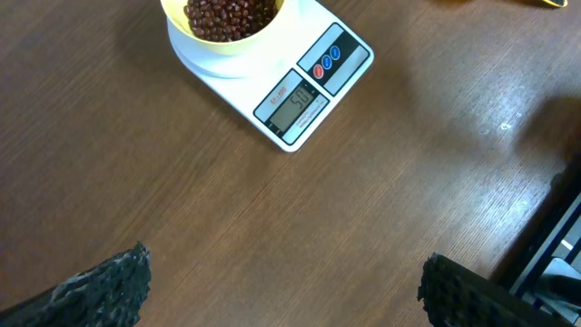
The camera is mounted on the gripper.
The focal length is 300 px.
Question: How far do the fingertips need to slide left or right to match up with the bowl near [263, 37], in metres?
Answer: left by 0.026 metres

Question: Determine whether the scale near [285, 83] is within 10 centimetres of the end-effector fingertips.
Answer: no

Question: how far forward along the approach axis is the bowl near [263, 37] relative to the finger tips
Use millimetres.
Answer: approx. 239 millimetres

